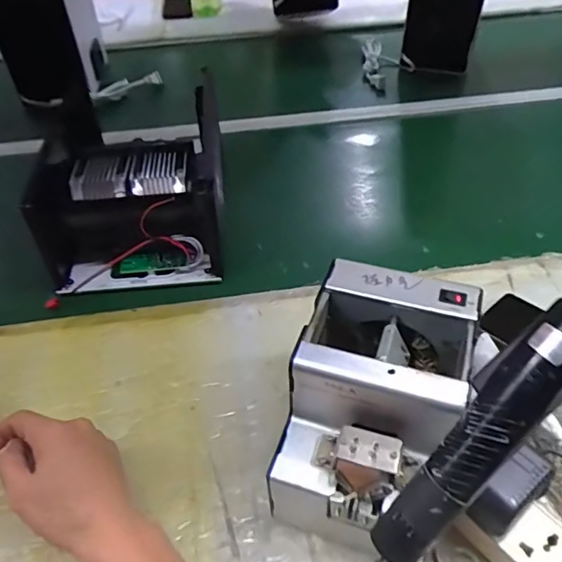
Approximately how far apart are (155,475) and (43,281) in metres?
0.351

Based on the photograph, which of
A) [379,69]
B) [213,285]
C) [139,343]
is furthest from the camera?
[379,69]

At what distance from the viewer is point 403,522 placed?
0.328 m

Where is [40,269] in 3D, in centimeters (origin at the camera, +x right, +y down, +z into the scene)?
(-32.1, -1.5, 69.5)

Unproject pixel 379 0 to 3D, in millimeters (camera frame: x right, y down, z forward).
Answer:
(257, -731, 1358)

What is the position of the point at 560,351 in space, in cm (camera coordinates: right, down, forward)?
(15.9, 4.0, 29.7)

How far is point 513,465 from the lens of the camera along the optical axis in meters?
0.392

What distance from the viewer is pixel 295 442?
15.72 inches

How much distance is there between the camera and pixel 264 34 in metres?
1.253

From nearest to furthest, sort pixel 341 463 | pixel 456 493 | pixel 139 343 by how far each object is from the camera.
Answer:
pixel 456 493
pixel 341 463
pixel 139 343

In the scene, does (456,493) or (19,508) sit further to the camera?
(19,508)

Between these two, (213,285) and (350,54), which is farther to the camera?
(350,54)

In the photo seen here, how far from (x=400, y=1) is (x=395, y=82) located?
0.451 m

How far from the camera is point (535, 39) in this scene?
1.201 m

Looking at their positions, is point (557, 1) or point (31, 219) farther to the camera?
point (557, 1)

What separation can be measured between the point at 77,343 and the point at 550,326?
45.7 centimetres

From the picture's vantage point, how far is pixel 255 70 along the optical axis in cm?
140.5

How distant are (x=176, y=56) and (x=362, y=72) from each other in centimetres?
45.5

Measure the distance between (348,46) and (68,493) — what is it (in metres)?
1.186

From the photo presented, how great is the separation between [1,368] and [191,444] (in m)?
0.225

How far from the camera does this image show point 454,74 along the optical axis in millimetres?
1087

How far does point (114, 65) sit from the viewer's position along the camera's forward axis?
47.26 inches

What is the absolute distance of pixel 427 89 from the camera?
1113 mm
